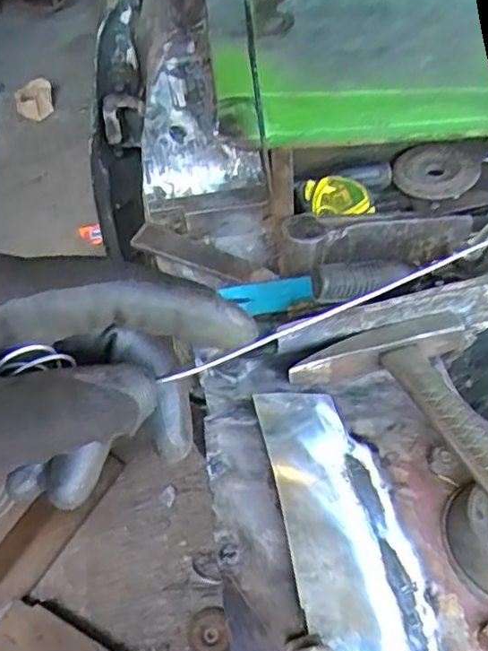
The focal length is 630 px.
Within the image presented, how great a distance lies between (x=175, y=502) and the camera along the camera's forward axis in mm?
1397

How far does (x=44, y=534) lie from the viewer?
4.376 ft

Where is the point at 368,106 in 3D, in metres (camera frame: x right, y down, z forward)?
(0.091, -0.159, 0.465)

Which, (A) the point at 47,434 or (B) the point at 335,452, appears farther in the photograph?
(B) the point at 335,452

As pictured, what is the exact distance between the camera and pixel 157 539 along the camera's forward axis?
134.8 centimetres

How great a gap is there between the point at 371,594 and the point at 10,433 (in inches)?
8.13

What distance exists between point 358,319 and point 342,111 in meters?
0.16

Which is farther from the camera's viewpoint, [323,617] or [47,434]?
[323,617]

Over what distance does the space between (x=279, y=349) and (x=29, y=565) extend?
1.10 metres

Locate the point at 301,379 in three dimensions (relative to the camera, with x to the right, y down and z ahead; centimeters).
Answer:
(3.8, 3.6, 42.1)

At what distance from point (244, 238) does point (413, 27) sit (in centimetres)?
22.2

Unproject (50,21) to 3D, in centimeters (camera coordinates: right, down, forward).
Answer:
(-79.0, -123.7, 259.5)

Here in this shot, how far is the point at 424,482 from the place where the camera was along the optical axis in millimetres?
359

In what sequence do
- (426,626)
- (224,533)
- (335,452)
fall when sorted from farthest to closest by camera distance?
(335,452), (224,533), (426,626)

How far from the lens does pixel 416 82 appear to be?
1.534ft

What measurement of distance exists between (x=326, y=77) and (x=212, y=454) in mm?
293

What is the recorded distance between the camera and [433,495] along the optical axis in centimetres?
35.3

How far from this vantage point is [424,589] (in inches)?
12.38

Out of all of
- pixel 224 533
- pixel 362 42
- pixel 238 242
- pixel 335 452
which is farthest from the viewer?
pixel 238 242

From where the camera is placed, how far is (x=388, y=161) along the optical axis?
23.60 inches

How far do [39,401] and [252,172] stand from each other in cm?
47.0

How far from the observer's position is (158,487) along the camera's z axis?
143.3 cm
